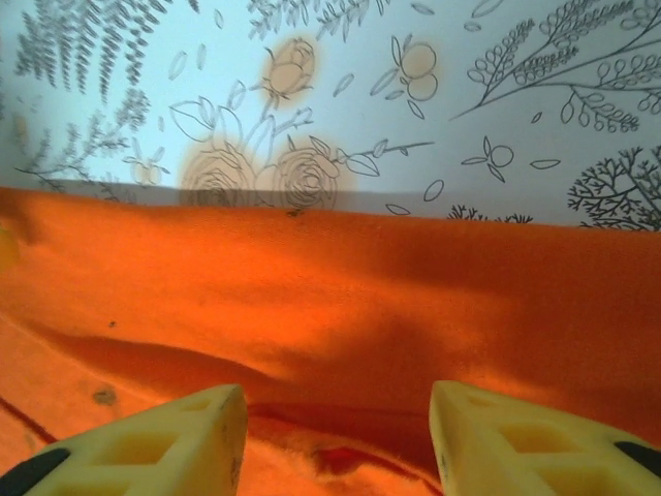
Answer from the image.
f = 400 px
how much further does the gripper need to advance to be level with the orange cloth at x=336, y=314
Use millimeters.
39

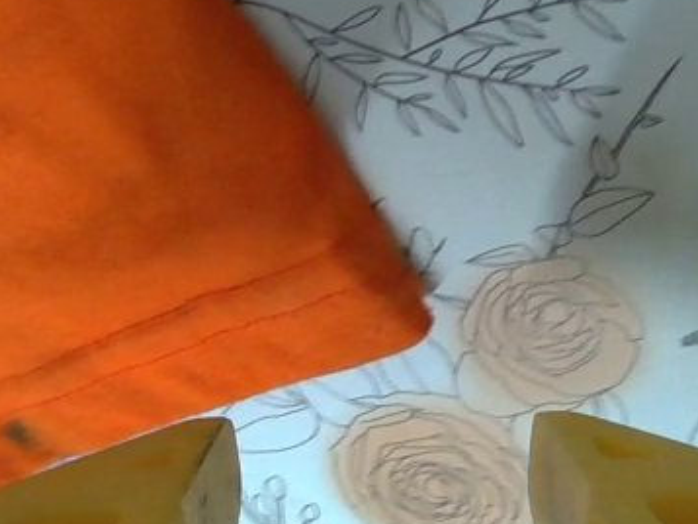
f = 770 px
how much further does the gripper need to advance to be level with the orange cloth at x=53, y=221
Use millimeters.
47

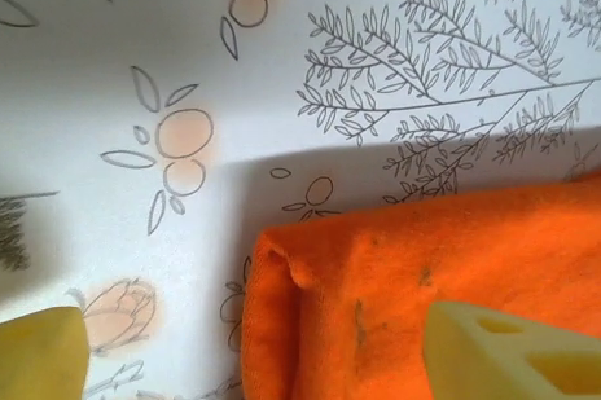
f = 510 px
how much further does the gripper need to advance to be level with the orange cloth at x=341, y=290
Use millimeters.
16

